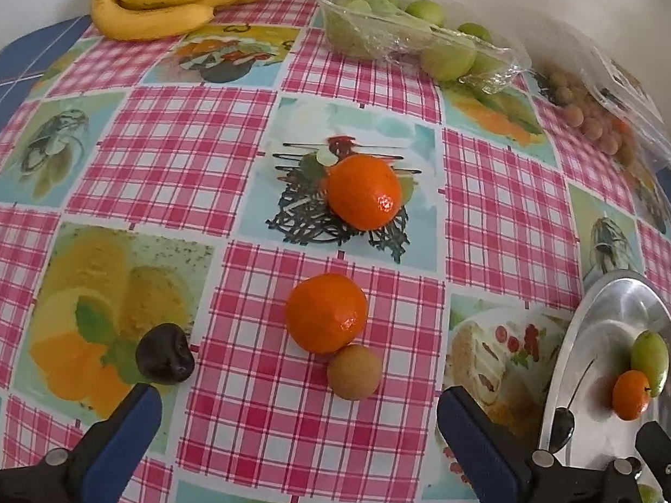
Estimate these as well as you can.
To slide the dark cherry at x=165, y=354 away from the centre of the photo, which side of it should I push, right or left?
right
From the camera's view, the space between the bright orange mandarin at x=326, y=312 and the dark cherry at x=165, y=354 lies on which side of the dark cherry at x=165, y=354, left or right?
right
